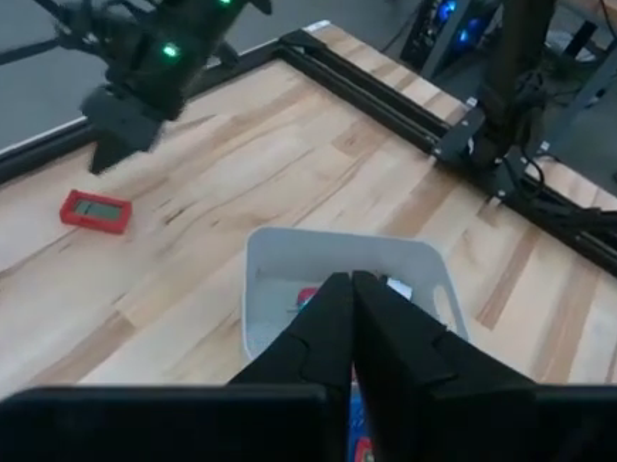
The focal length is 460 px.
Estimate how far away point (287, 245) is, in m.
0.443
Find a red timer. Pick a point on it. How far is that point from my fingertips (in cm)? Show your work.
Where the fingertips would meet: at (354, 291), depth ≈ 11.0 cm
Red timer: at (90, 211), depth ≈ 47.2 cm
Ahead = object depth - fingertip depth = 47.2 - 11.0 = 36.2 cm
Right of the fingertips ≈ -23.9 cm
Down from the fingertips ≈ -1.8 cm
Straight-line distance = √(ahead² + right² + down²) = √(36.2² + (-23.9)² + (-1.8)²) = 43.4 cm
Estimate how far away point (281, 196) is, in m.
0.566
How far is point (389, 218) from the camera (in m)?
0.586
